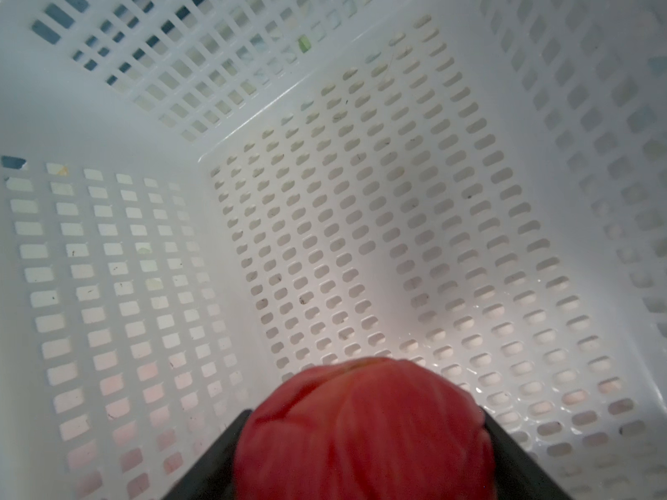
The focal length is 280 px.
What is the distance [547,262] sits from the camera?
0.13 m

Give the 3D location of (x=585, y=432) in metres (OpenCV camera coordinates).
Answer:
(0.120, 0.081, 0.122)

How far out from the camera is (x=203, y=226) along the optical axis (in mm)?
195

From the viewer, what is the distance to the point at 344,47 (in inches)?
6.79

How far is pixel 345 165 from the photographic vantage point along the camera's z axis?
0.17 metres

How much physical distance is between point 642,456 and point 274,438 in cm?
16.7

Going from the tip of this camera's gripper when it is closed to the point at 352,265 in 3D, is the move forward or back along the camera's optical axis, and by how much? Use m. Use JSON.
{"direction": "forward", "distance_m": 0.076}

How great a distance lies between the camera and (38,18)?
5.12 inches

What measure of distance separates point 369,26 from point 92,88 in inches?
5.96

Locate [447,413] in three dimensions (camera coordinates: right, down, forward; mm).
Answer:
(29, 38, 67)

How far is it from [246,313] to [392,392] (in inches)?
5.66

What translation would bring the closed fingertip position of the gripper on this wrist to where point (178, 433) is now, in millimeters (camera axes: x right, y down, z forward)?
(-82, 29, 45)

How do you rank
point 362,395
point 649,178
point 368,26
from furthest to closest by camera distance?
point 368,26 > point 649,178 > point 362,395

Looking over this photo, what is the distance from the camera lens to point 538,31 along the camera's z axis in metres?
0.12

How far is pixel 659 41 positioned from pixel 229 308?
21.5cm

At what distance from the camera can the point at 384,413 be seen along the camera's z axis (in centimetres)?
6.7

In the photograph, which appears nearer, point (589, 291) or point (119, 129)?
point (589, 291)

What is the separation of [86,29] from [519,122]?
20.7 centimetres

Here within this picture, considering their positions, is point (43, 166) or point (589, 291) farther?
point (43, 166)

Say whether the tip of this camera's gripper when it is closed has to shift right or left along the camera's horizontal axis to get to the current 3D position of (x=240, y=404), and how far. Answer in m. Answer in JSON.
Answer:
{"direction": "left", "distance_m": 0.061}

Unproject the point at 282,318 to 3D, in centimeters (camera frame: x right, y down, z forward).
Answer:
(-3.2, 4.2, 18.6)

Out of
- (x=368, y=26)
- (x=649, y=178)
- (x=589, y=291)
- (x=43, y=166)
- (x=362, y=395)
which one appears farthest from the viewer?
(x=368, y=26)

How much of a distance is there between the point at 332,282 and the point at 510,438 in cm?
11.6

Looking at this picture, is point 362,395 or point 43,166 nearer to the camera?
point 362,395

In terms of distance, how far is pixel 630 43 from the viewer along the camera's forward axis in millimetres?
85

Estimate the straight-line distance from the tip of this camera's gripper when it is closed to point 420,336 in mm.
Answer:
73

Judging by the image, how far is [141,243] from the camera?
0.16 meters
